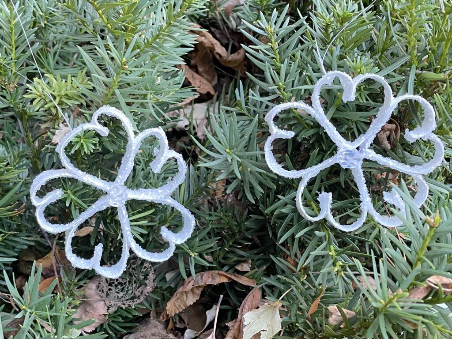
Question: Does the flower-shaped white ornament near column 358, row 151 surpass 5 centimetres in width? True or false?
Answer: True

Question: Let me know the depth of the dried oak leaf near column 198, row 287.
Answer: 40.0 centimetres

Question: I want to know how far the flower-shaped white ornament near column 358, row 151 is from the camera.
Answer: 36.5 centimetres

